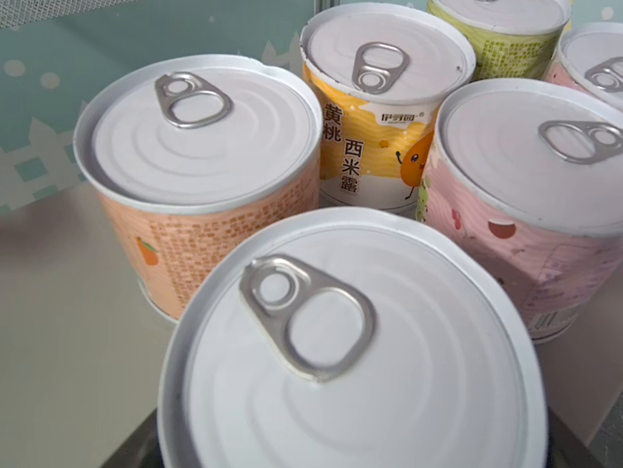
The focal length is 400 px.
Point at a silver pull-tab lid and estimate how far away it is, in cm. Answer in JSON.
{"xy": [275, 306], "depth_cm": 9.0}
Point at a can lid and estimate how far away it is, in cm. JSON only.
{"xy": [551, 156], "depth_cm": 13.4}
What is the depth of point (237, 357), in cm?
8.3
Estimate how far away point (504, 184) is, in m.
0.12
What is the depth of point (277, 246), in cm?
10.1
